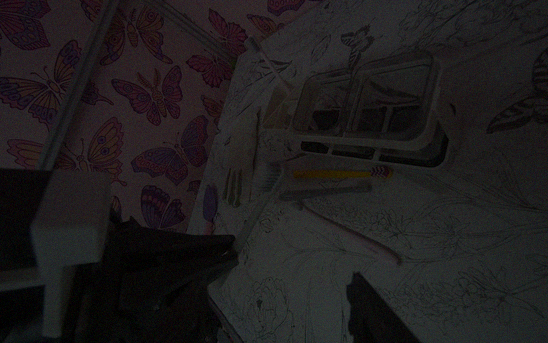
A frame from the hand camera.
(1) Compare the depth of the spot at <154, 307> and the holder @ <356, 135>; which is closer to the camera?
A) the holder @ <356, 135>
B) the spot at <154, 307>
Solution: B)
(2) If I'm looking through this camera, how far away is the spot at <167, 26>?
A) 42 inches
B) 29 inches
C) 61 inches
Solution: B)
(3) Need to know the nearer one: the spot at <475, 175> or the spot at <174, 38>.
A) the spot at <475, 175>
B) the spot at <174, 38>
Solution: A)
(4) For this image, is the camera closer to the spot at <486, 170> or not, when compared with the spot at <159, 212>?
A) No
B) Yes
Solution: B)
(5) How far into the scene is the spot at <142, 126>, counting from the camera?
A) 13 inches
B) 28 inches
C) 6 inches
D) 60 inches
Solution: B)
